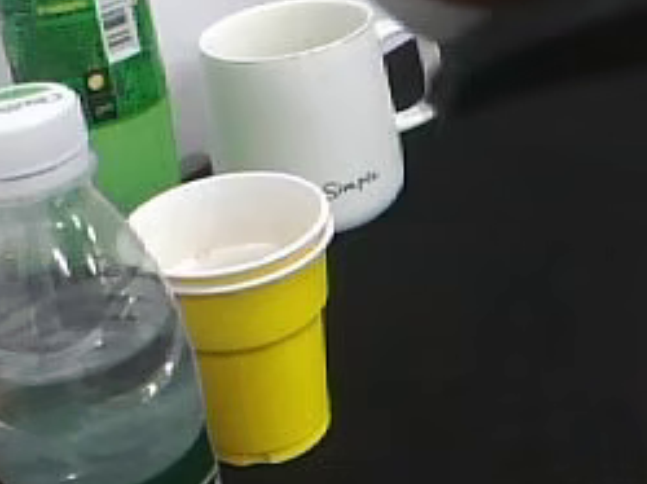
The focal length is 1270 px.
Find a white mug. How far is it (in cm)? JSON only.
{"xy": [291, 68], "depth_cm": 56.6}
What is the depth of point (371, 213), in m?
0.596
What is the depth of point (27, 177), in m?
0.300
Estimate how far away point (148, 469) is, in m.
0.321
